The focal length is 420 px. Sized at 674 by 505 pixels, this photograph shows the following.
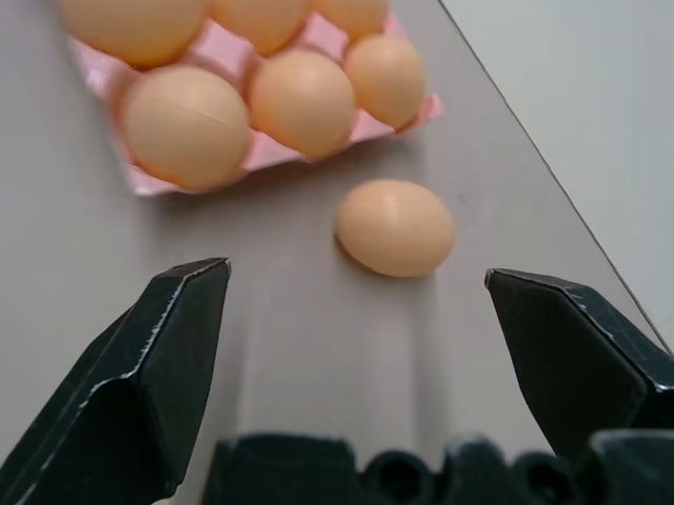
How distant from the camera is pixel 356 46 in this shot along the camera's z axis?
0.179 metres

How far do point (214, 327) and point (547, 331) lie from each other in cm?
6.6

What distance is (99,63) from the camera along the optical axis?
0.439ft

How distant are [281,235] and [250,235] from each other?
1.3 centimetres

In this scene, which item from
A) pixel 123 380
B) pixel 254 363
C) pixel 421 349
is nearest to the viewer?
pixel 123 380

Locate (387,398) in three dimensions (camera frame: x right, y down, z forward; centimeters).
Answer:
(2.0, 5.4, 15.2)

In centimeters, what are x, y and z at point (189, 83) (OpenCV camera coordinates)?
(-4.5, -5.4, 13.2)

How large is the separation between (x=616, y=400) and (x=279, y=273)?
116 millimetres

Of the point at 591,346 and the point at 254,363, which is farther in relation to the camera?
the point at 254,363

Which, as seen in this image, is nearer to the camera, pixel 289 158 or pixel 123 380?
pixel 123 380

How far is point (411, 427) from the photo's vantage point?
0.494ft

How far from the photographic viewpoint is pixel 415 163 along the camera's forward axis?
205mm

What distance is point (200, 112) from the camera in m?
0.128

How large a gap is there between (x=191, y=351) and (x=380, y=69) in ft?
0.460

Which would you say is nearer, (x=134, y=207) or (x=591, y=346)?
(x=591, y=346)

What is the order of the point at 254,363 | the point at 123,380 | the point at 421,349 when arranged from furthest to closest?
the point at 421,349, the point at 254,363, the point at 123,380

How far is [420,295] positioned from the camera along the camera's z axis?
0.576 ft

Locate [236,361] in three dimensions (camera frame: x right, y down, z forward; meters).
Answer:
(-0.032, 0.036, 0.138)

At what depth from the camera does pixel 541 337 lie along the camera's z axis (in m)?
0.080

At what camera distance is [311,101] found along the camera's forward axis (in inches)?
5.81

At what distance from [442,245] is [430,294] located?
0.028 meters

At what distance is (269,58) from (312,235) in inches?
2.87

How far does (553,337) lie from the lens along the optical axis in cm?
7.6
